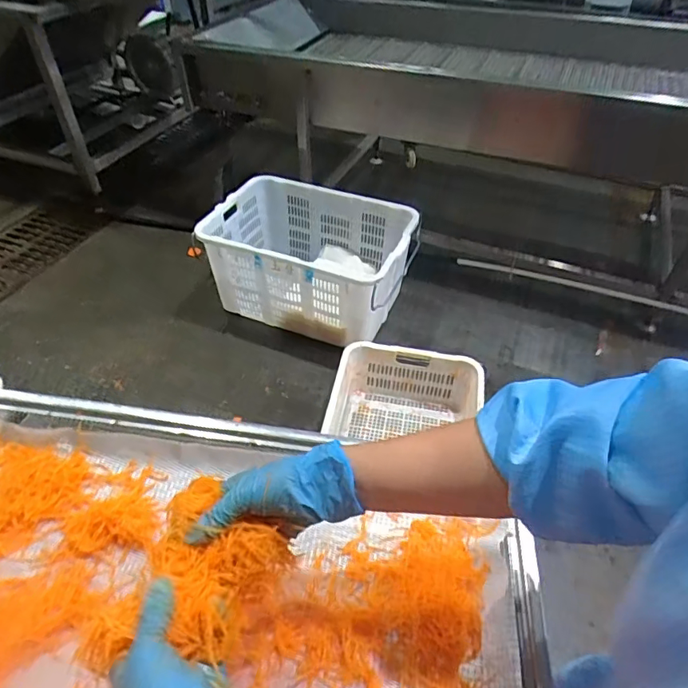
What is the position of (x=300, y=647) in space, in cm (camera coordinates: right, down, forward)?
(-4.2, 29.5, 48.6)

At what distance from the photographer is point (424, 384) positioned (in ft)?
5.372

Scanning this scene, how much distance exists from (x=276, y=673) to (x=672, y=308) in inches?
75.72

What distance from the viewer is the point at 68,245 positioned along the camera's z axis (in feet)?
7.883

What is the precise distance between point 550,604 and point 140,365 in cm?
156.7

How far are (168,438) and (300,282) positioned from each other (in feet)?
3.624

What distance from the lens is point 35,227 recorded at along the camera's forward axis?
7.983ft

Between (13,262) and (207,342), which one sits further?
(13,262)

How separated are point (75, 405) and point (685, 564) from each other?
634 mm

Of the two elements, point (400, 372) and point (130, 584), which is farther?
point (400, 372)

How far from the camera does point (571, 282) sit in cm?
195.8

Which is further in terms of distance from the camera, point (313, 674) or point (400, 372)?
point (400, 372)

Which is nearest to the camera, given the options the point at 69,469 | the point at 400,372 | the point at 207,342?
the point at 69,469

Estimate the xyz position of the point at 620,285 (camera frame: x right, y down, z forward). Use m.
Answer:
(1.046, -0.222, 1.893)

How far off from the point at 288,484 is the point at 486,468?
16.0 centimetres

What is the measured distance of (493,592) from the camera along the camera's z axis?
0.512 meters

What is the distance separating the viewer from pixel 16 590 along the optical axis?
20.56 inches

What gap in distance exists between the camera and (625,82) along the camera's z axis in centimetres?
171.3

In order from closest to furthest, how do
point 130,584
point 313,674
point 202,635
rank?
point 202,635, point 313,674, point 130,584

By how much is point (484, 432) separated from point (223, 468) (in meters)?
0.355

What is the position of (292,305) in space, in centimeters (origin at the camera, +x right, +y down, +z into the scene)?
(-18.3, -13.8, 178.4)

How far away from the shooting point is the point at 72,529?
1.826ft

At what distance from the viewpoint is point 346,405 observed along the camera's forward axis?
1.645 metres
